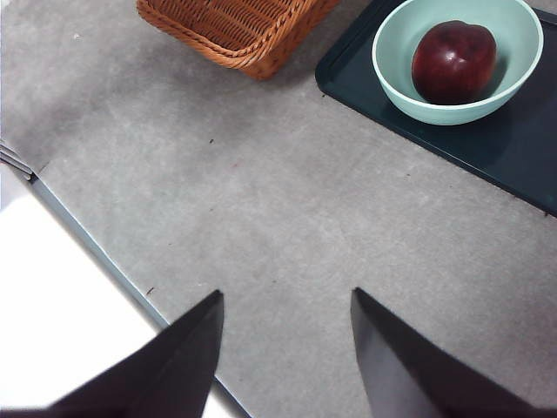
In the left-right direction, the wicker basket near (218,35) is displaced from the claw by 77 mm to the left.
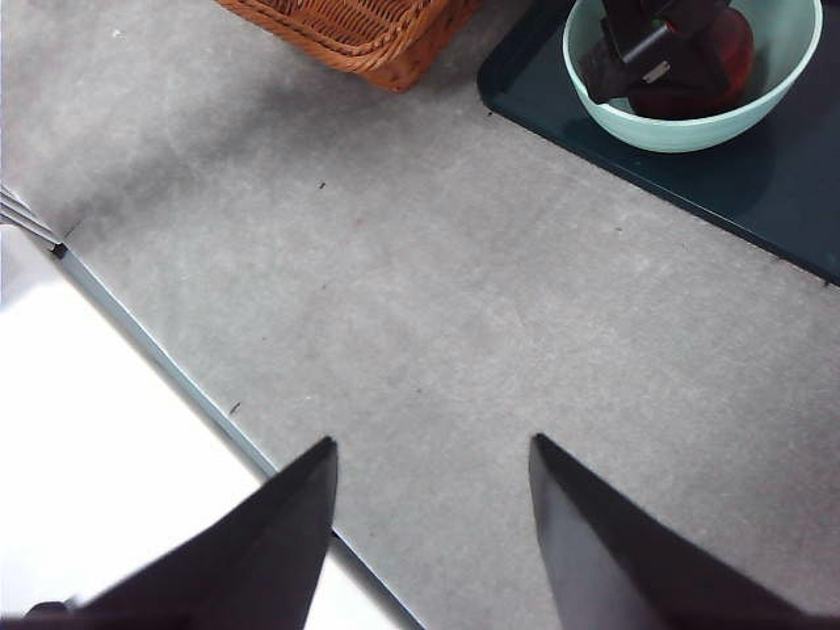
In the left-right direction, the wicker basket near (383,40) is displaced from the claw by 28 mm to the left.
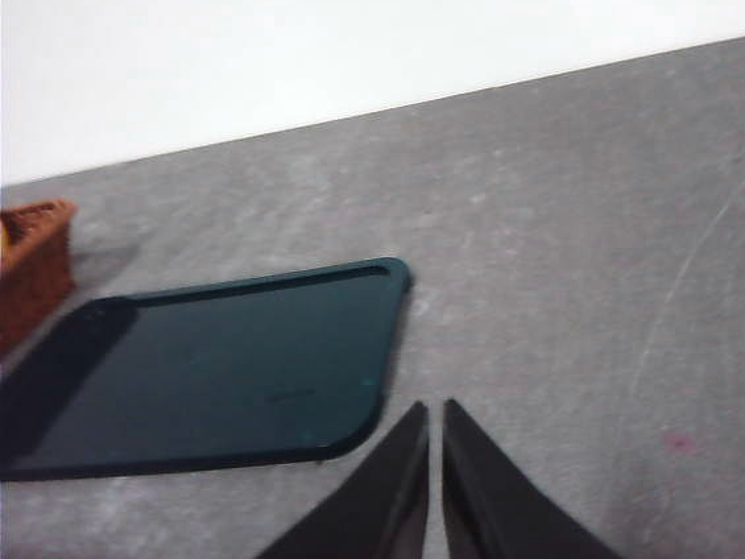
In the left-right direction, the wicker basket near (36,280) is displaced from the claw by 298 mm to the left.
